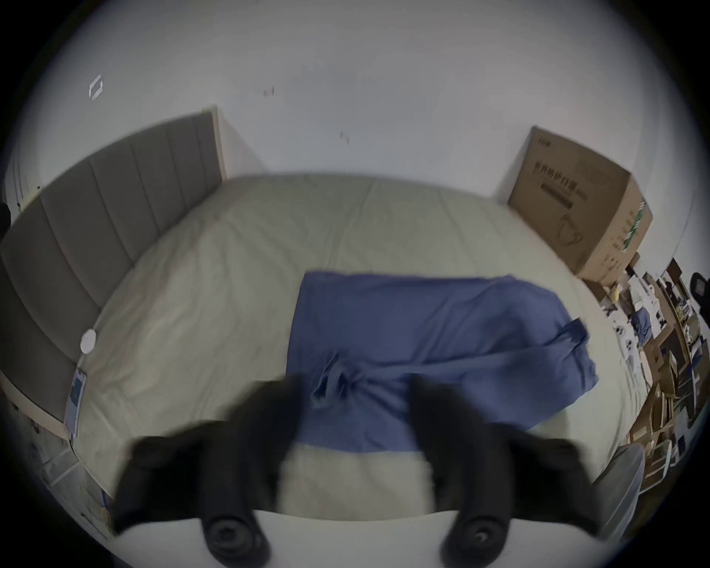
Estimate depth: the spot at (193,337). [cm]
Looks like 26.6 cm.
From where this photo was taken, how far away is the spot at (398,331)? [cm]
It's 31.4 cm away.
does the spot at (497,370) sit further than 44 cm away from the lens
no
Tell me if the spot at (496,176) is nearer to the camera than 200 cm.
yes
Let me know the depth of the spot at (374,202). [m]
I'd say 0.640 m.
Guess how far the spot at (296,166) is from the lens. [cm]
84.7 cm.
